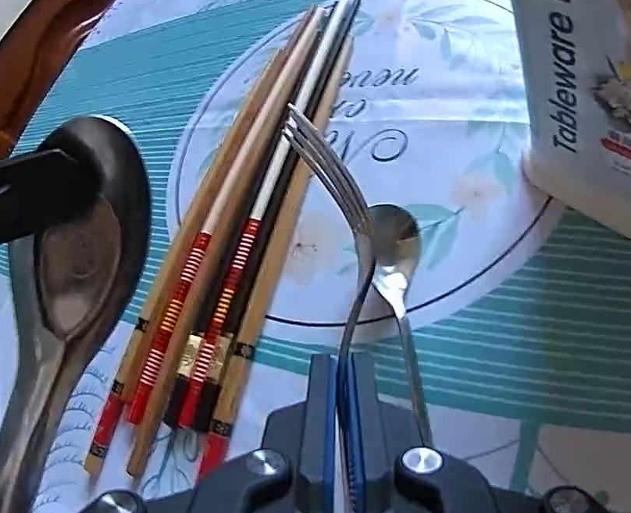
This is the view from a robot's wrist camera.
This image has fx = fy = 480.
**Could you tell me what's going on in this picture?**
A dark gripper is holding a metal fork upright in its jaws. A bundle of chopsticks, a metal spoon and a larger dark spoon lie nearby. At the right is part of a pale container with writing on it.

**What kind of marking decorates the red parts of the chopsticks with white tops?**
White and yellow stripes

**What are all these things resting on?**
They are on a teal and white printed cover with leaf designs.

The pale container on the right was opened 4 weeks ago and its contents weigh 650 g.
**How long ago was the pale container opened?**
4 weeks ago

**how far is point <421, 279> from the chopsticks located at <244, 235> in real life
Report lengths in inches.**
~3.0 inches.

